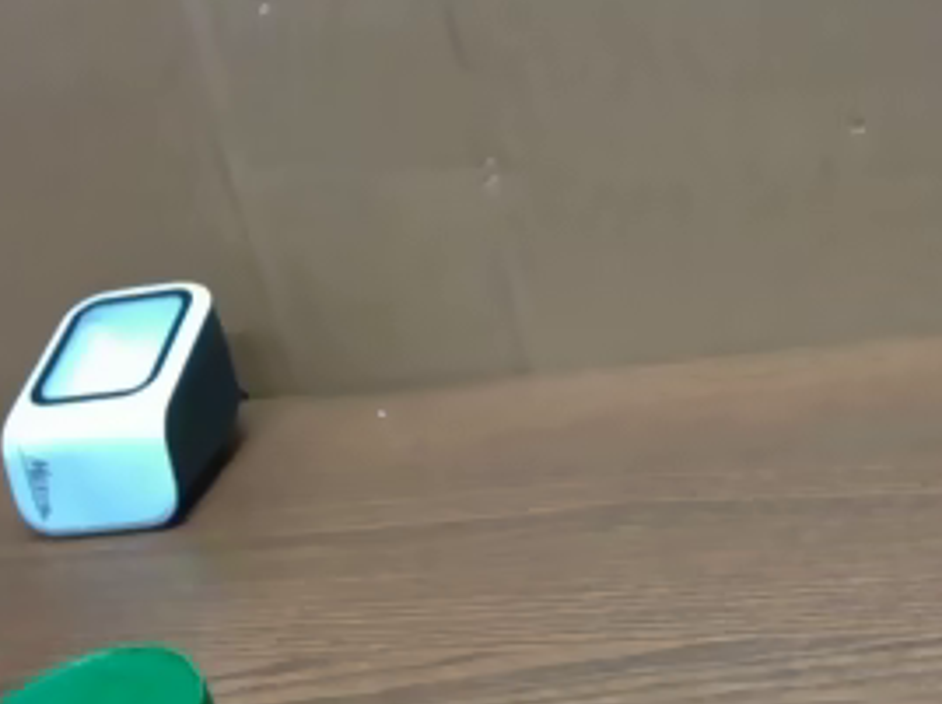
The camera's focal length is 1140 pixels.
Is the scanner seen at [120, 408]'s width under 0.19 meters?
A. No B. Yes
B.
